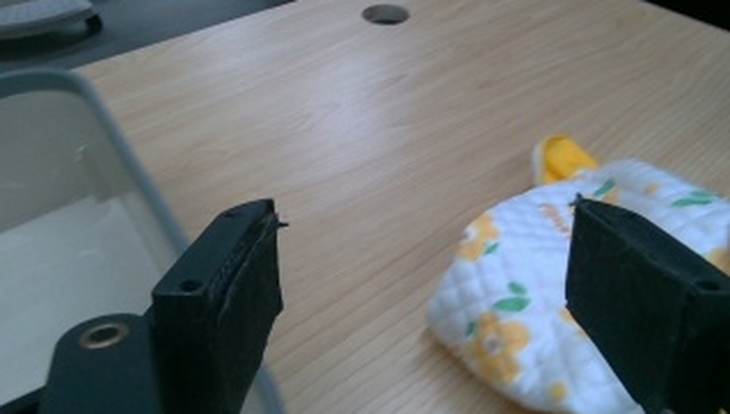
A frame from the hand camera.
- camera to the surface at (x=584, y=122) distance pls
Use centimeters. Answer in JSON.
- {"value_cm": 38.0}
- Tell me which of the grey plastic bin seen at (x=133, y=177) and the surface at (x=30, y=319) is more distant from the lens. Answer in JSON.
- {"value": "surface at (x=30, y=319)"}
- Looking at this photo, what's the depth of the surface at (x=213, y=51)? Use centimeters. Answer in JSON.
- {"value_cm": 45.8}
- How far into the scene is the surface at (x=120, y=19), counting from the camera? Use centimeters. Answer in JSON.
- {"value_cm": 165.9}
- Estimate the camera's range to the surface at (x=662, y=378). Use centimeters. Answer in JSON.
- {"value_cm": 7.1}
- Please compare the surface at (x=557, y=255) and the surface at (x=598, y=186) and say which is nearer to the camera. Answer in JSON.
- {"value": "surface at (x=557, y=255)"}
